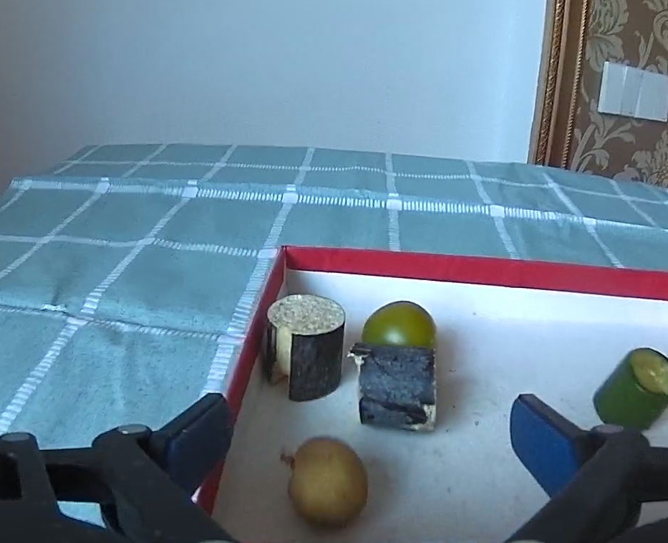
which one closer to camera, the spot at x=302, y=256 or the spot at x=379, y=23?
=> the spot at x=302, y=256
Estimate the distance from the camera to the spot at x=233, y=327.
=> about 27.8 cm
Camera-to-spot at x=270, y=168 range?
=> about 53.1 cm
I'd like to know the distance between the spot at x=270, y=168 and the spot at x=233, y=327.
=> about 28.6 cm
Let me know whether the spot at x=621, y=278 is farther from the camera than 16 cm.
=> yes
